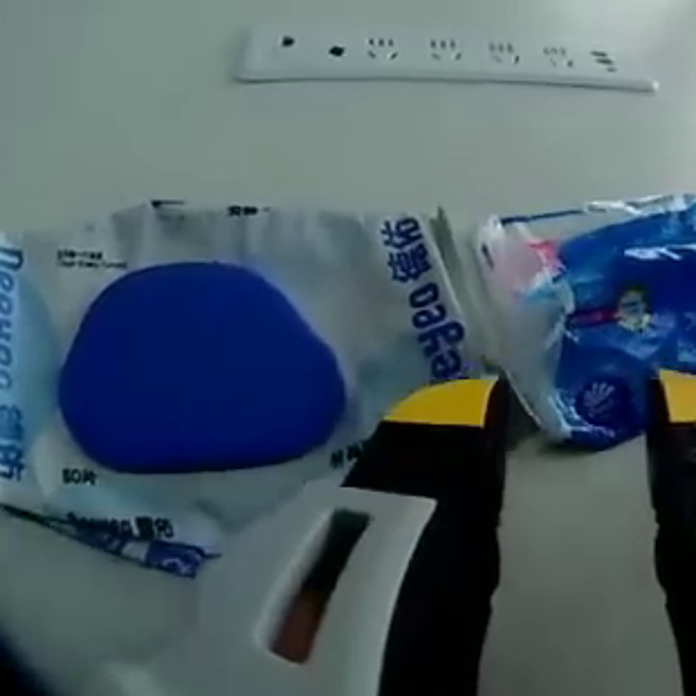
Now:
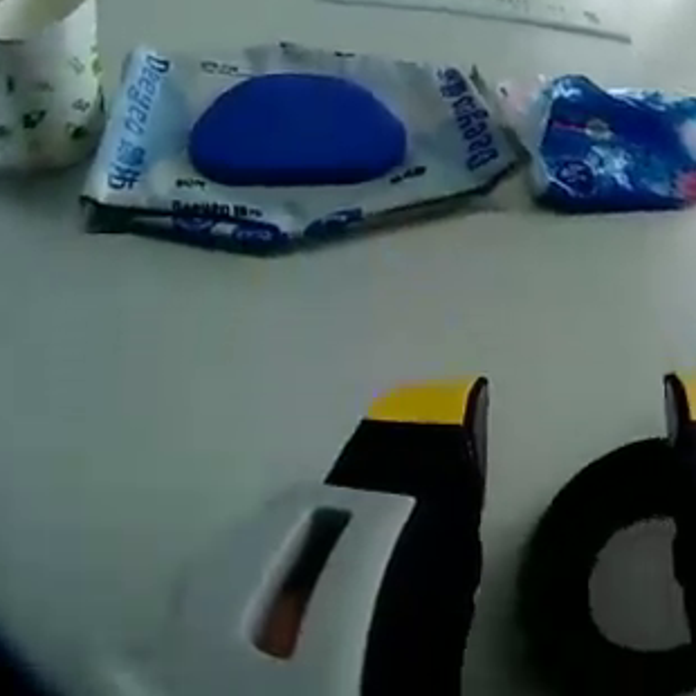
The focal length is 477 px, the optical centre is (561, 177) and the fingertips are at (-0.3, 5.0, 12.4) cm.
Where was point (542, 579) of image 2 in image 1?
out of view
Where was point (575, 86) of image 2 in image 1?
[599, 248]
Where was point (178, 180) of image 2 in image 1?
[64, 471]
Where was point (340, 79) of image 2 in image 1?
[238, 267]
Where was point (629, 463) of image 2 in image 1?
out of view
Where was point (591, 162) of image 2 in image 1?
[624, 372]
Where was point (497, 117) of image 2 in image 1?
[479, 327]
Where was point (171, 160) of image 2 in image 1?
[51, 432]
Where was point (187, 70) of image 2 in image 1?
[43, 266]
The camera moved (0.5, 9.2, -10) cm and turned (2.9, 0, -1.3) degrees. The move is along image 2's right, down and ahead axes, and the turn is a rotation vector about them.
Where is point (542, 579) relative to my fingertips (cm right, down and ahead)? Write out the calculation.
Match in image 1: out of view, so can't triangulate
Depth ≈ 11.6 cm
Right of the camera ≈ -0.6 cm
Down from the camera ≈ 13.3 cm
Offset = (right, down, depth) - fingertips = (-0.6, 13.3, 11.6) - (-0.3, 5.0, 12.4) = (-0.3, 8.3, -0.8) cm
If I closed now, would that point be between the fingertips? no
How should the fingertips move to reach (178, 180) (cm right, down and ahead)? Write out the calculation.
Match in image 1: (64, 471)
Lens distortion: too large to triangulate
Depth ≈ 15.8 cm
Right of the camera ≈ -16.7 cm
Down from the camera ≈ 0.1 cm
Offset = (right, down, depth) - fingertips = (-16.7, 0.1, 15.8) - (-0.3, 5.0, 12.4) = (-16.4, -4.9, 3.4) cm
If I closed now, would that point be between the fingertips? no
